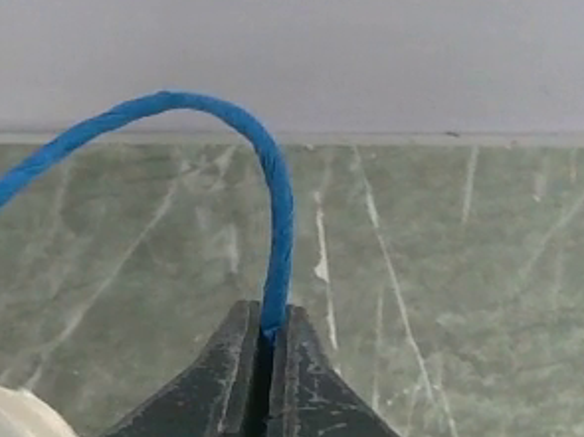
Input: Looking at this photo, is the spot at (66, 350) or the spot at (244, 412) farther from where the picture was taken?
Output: It's the spot at (66, 350).
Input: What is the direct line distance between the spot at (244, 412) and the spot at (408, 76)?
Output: Straight line: 16.2 in.
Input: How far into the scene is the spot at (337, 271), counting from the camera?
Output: It's roughly 19.8 in from the lens.
